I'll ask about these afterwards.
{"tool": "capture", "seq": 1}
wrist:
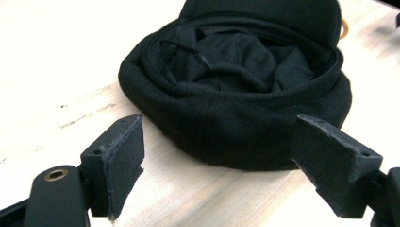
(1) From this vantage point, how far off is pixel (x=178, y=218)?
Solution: Roughly 15.0 centimetres.
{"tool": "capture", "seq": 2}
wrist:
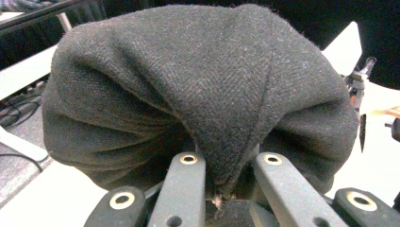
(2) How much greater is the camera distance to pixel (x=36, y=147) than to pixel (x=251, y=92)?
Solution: I'd say 123.9 centimetres.
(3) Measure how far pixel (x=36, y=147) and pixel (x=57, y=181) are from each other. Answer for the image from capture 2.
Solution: approx 118.0 centimetres
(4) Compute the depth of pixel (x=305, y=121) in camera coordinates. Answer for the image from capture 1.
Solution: 8.9 centimetres or so.
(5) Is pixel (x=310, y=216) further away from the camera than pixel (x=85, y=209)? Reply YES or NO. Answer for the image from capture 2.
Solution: NO
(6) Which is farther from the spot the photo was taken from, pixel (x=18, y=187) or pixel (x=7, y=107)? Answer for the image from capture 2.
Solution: Farther: pixel (x=7, y=107)
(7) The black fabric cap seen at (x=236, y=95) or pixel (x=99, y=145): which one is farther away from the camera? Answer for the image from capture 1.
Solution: The black fabric cap seen at (x=236, y=95) is the farther one.
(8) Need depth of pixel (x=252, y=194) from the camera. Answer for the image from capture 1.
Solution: 16.6 centimetres or so.
